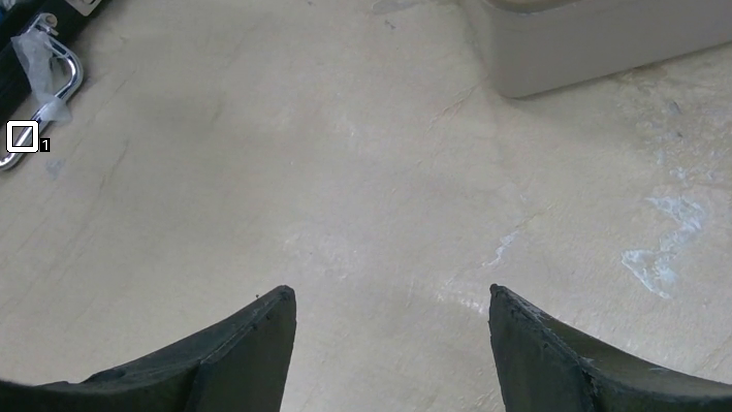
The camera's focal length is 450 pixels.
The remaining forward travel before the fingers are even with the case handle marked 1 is one hundred ninety-four millimetres.
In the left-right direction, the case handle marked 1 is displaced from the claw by two hundred eighty-one millimetres left.
